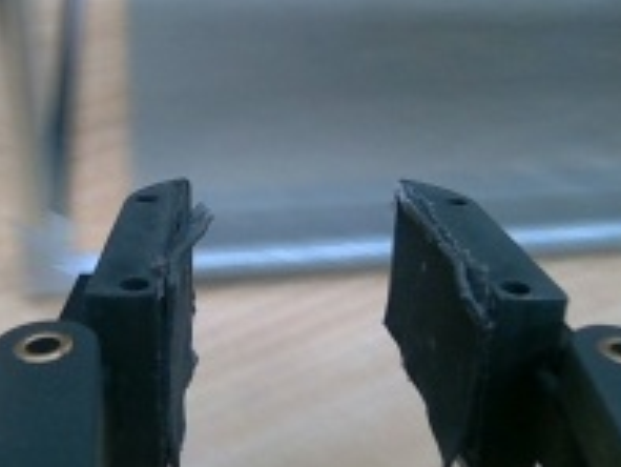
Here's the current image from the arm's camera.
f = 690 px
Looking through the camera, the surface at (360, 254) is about 22.4 cm away.
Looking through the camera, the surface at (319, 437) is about 17.5 cm away.
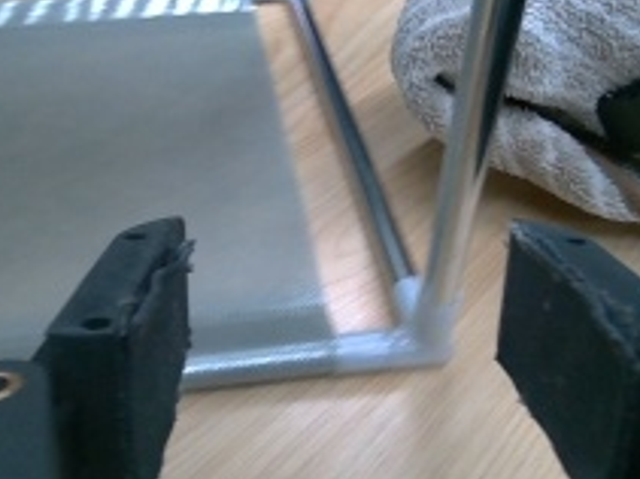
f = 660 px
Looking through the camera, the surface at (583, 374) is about 8.2 cm away.
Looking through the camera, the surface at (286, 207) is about 24.7 cm away.
